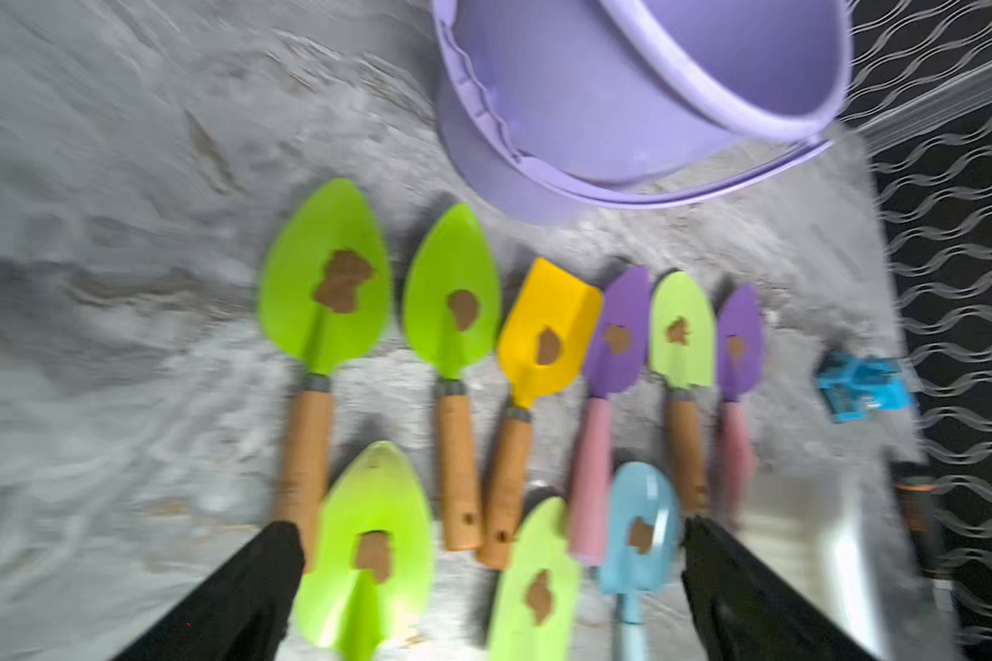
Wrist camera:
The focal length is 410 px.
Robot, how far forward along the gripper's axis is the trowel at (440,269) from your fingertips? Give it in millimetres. Approx. 197 mm
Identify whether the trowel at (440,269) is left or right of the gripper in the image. Left
